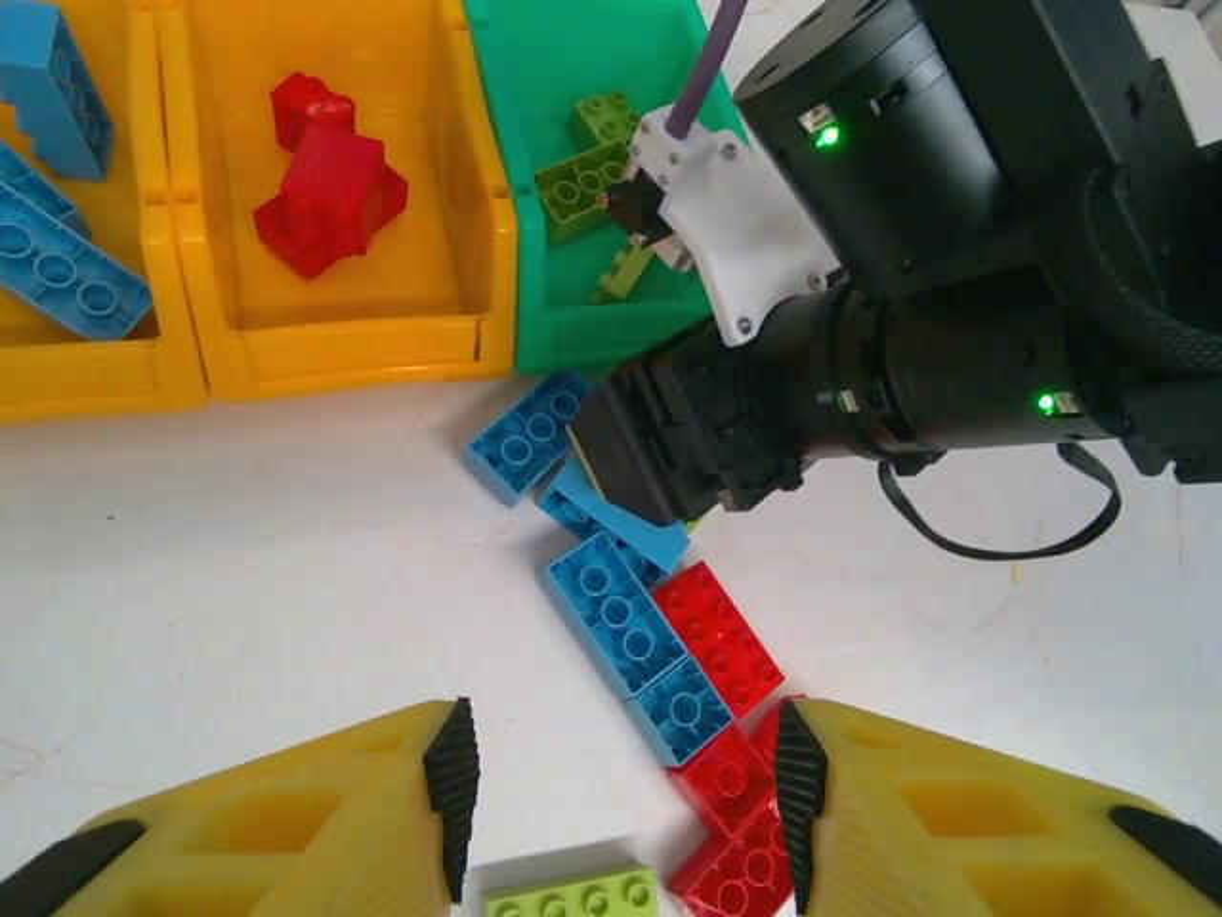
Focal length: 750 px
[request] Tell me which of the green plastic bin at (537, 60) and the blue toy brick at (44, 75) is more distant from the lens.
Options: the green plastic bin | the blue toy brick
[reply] the green plastic bin
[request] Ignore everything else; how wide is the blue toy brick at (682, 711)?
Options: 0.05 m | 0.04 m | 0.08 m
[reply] 0.04 m
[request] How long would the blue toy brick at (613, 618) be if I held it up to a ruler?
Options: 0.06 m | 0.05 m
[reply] 0.06 m
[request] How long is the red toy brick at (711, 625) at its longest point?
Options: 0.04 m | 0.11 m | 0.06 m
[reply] 0.06 m
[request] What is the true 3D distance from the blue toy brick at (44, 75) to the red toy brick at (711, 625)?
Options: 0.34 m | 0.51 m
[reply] 0.34 m
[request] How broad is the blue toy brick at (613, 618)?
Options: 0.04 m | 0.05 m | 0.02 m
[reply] 0.04 m
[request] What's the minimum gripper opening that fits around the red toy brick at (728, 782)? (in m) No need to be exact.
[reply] 0.03 m
